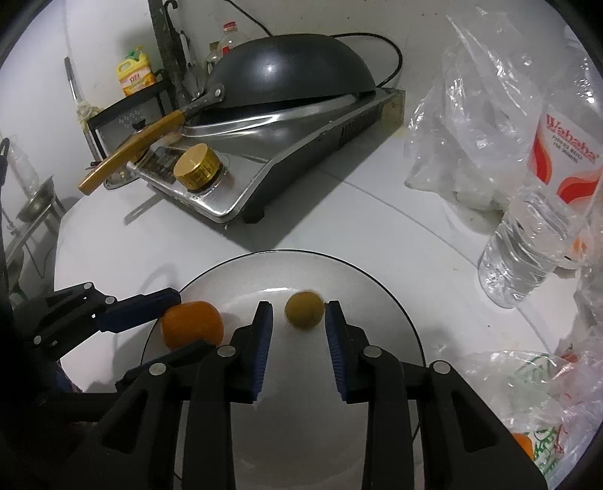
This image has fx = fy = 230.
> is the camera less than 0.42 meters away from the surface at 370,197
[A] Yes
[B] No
[A] Yes
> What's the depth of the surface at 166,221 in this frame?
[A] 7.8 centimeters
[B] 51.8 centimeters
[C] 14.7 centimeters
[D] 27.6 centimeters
[D] 27.6 centimeters
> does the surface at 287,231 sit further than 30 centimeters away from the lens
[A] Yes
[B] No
[B] No
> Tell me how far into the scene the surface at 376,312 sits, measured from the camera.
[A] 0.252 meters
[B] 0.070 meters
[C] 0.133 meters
[C] 0.133 meters
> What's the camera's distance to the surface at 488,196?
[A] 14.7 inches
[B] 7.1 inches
[B] 7.1 inches
